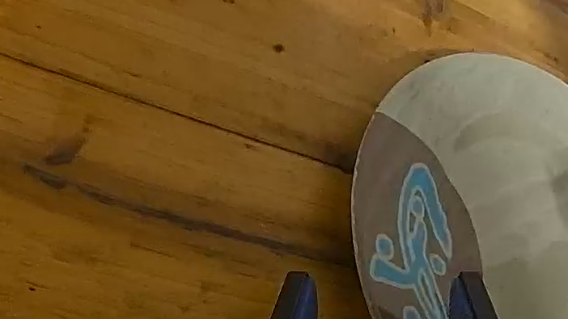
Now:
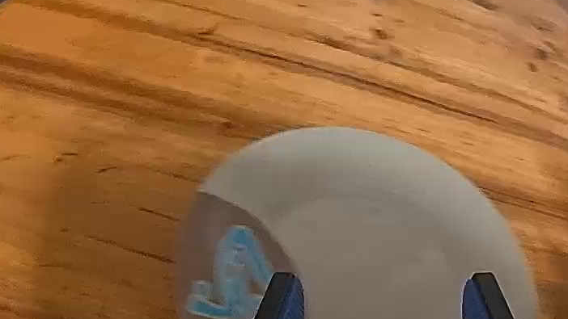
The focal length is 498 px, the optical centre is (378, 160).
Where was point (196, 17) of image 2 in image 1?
[46, 103]
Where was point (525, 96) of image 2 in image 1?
out of view
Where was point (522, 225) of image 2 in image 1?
out of view
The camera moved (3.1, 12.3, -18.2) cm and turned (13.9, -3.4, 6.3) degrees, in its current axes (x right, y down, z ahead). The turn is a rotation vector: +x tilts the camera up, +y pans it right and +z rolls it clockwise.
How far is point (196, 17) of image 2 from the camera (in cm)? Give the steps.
Match in image 1: (46, 103)
Lens distortion: too large to triangulate
Depth by eye ≈ 31.3 cm
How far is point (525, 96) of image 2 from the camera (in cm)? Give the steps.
Match in image 1: out of view, so can't triangulate
Depth by eye ≈ 38.1 cm
